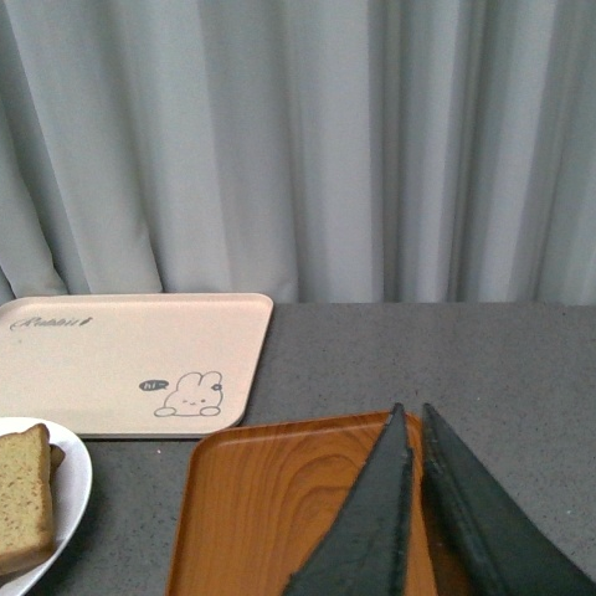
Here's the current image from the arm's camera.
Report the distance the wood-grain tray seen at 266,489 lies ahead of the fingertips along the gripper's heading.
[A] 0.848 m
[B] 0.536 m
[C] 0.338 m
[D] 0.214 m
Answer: D
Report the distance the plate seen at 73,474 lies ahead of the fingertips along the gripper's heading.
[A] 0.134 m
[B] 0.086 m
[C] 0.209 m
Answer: C
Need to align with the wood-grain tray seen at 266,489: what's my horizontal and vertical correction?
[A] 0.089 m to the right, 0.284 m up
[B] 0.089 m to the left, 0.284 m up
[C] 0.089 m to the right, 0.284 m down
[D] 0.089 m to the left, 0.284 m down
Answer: D
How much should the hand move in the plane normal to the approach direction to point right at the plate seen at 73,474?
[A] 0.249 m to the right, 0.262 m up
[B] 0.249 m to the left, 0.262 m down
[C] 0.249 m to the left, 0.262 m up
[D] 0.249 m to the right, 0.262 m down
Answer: B
